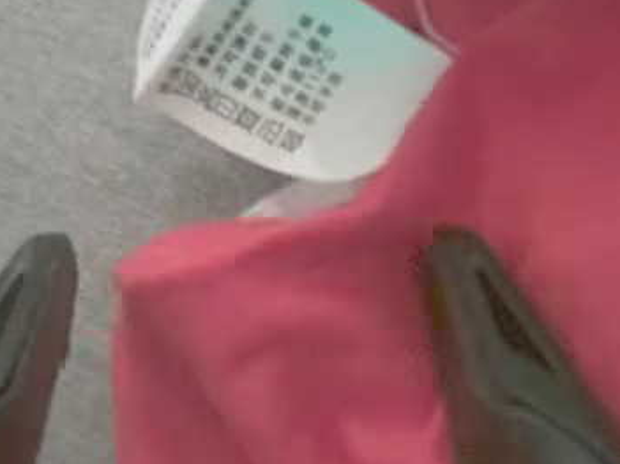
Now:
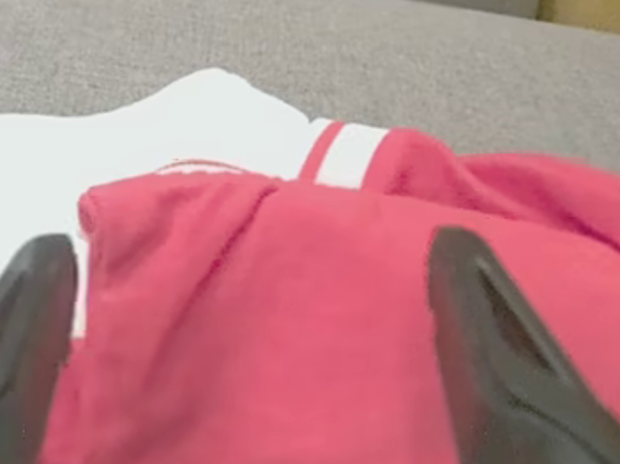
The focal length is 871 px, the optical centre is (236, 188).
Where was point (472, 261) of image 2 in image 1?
on the gripper
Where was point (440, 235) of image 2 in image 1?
on the gripper
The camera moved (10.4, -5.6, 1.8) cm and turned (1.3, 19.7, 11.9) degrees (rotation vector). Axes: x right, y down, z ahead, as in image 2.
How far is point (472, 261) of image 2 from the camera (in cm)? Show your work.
Match in image 1: it moves with the camera, so can't triangulate
Depth by eye ~ 9.8 cm
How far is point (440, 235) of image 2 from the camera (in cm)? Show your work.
Match in image 1: it moves with the camera, so can't triangulate
Depth by eye ~ 10.2 cm
